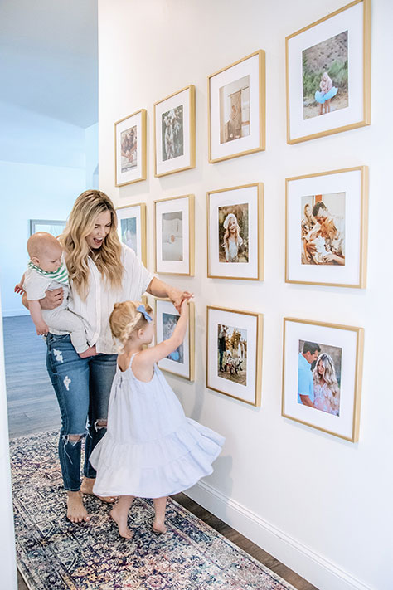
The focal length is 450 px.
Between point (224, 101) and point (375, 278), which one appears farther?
point (224, 101)

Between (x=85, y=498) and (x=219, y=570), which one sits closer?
(x=219, y=570)

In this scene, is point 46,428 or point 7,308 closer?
point 46,428

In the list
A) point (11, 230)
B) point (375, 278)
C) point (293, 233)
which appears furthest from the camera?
point (11, 230)

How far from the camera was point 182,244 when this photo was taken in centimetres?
231

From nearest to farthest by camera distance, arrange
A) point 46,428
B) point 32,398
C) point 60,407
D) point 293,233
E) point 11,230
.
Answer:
point 293,233
point 60,407
point 46,428
point 32,398
point 11,230

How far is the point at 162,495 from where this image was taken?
189 centimetres

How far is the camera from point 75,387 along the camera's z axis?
7.05 ft

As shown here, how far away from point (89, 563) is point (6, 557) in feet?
2.31

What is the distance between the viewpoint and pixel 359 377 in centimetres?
150

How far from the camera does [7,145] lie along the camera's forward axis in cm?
774

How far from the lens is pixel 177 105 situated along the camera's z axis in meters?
2.27

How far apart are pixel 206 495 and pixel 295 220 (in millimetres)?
1443

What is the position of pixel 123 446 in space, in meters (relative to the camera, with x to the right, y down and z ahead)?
(-0.32, 0.66, 1.99)

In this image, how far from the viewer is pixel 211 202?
210 centimetres

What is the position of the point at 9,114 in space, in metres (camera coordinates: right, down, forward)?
(-2.41, -2.33, 5.85)

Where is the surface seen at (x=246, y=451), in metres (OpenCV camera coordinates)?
(0.22, 0.70, 2.03)

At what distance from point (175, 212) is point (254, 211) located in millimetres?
593

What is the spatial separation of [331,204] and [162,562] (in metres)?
1.55

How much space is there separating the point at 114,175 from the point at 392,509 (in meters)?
2.38

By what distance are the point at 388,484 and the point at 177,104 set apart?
1.90 meters

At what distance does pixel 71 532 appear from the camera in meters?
2.08

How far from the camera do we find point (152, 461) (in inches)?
75.7
